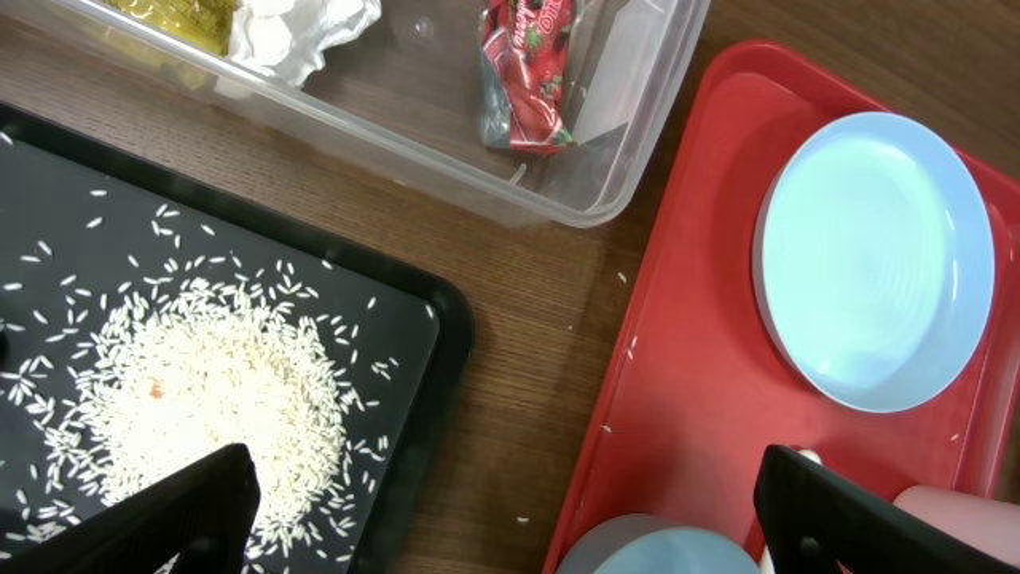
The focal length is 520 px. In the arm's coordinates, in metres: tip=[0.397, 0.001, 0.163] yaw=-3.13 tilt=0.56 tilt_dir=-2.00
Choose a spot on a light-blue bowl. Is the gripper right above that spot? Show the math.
Light-blue bowl: pixel (872, 238)
Where the gripper would land: (421, 368)
Offset right in the picture ≈ 0.292 m
Offset up in the picture ≈ 0.079 m
Picture right, in the arm's axes = (cos(yaw), sin(yaw)) = (cos(-3.13), sin(-3.13)) = (-1.000, -0.012)
Picture up, in the arm's axes = (-sin(yaw), cos(yaw)) = (0.012, -1.000)
Move = offset right * picture right + offset up * picture up = 0.292 * (-1.000, -0.012) + 0.079 * (0.012, -1.000) = (-0.291, -0.083) m
Target = tip + move = (0.397, 0.001) + (-0.291, -0.083) = (0.106, -0.082) m
Distance to move = sqrt((-0.291)^2 + (-0.083)^2) = 0.303 m
Lined up (within 0.02 m)? 0.303 >= 0.02, so no
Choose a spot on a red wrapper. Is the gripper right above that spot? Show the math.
Red wrapper: pixel (526, 24)
Where the gripper would land: (421, 368)
Offset right in the picture ≈ 0.045 m
Offset up in the picture ≈ 0.167 m
Picture right, in the arm's axes = (cos(yaw), sin(yaw)) = (cos(-3.13), sin(-3.13)) = (-1.000, -0.012)
Picture up, in the arm's axes = (-sin(yaw), cos(yaw)) = (0.012, -1.000)
Move = offset right * picture right + offset up * picture up = 0.045 * (-1.000, -0.012) + 0.167 * (0.012, -1.000) = (-0.043, -0.168) m
Target = tip + move = (0.397, 0.001) + (-0.043, -0.168) = (0.354, -0.167) m
Distance to move = sqrt((-0.043)^2 + (-0.168)^2) = 0.173 m
Lined up (within 0.02 m)? 0.173 >= 0.02, so no
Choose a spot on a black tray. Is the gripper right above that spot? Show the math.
Black tray: pixel (58, 166)
Where the gripper would land: (421, 368)
Offset right in the picture ≈ -0.156 m
Offset up in the picture ≈ 0.089 m
Picture right, in the arm's axes = (cos(yaw), sin(yaw)) = (cos(-3.13), sin(-3.13)) = (-1.000, -0.012)
Picture up, in the arm's axes = (-sin(yaw), cos(yaw)) = (0.012, -1.000)
Move = offset right * picture right + offset up * picture up = -0.156 * (-1.000, -0.012) + 0.089 * (0.012, -1.000) = (0.157, -0.087) m
Target = tip + move = (0.397, 0.001) + (0.157, -0.087) = (0.554, -0.086) m
Distance to move = sqrt(0.157^2 + (-0.087)^2) = 0.179 m
Lined up (within 0.02 m)? 0.179 >= 0.02, so no
